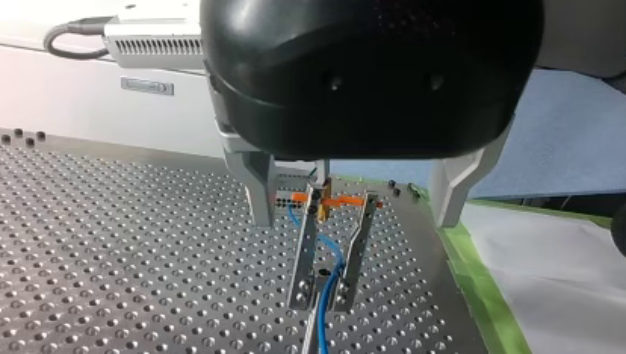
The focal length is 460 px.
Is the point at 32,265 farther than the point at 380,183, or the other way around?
the point at 380,183

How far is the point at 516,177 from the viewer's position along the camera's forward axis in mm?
721

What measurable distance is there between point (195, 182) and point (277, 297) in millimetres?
248

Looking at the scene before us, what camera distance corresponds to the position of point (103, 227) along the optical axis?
452 mm

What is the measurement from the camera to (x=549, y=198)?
742 mm

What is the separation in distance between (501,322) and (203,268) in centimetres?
27.2

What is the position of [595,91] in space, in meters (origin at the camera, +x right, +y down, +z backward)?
(0.565, -0.171, -0.921)

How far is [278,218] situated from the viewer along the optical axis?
1.718 ft

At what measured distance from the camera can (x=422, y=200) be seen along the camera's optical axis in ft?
2.140

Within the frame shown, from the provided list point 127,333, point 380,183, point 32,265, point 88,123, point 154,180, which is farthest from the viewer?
point 88,123

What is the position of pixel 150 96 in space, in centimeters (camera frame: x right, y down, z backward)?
(-35.8, -17.8, -103.0)

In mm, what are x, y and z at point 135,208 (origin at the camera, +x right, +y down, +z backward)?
(-191, 33, -498)

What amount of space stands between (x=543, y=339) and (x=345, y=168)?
0.410m

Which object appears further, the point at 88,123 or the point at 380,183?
the point at 88,123

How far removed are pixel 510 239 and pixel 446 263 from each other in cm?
14.1

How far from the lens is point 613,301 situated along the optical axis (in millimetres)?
496

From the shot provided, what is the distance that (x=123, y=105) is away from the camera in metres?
1.025

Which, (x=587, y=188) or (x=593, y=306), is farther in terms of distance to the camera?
(x=587, y=188)

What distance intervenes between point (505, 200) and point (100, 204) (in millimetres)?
577

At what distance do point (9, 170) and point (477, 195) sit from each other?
0.632m

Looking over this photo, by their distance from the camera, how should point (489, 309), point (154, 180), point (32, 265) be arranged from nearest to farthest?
1. point (32, 265)
2. point (489, 309)
3. point (154, 180)

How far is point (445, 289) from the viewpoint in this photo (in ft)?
1.447

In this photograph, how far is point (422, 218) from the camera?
59.0 centimetres
